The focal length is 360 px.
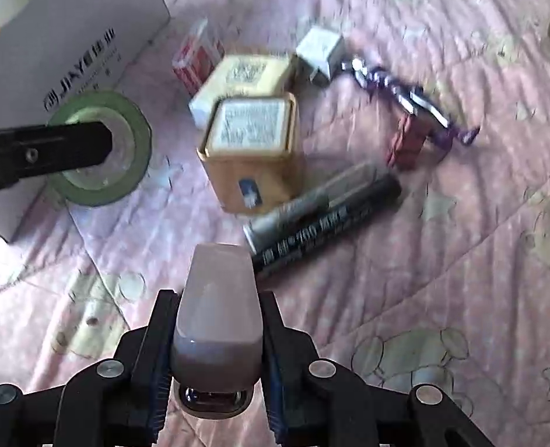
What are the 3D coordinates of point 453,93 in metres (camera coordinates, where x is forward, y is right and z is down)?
(0.235, 0.138, -0.094)

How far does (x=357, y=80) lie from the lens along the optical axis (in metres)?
0.239

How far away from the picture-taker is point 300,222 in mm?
183

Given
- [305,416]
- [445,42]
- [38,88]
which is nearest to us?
[305,416]

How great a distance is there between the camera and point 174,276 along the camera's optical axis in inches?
7.51

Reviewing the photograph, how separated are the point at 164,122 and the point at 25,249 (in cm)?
14.2

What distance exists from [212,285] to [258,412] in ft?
0.272

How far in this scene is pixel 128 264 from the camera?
198mm

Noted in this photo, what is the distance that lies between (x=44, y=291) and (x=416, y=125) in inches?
9.79

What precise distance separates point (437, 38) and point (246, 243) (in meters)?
0.256

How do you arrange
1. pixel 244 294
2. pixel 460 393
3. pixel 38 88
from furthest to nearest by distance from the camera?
1. pixel 38 88
2. pixel 460 393
3. pixel 244 294

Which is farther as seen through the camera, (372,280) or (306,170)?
(306,170)

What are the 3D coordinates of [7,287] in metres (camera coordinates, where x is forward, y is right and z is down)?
(0.197, -0.184, 0.048)

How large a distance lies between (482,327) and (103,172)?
192 millimetres

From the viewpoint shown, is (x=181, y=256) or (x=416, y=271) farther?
(x=181, y=256)

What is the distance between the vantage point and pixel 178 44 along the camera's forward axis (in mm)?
317

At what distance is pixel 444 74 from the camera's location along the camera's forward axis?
0.246m

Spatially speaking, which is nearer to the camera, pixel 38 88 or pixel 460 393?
pixel 460 393

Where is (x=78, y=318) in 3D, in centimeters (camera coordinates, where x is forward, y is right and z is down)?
(18.1, -11.2, 5.7)

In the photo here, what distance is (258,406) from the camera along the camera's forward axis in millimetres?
151

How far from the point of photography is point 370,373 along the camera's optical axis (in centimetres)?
15.3

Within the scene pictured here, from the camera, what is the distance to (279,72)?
0.761ft

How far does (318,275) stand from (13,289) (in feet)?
0.659
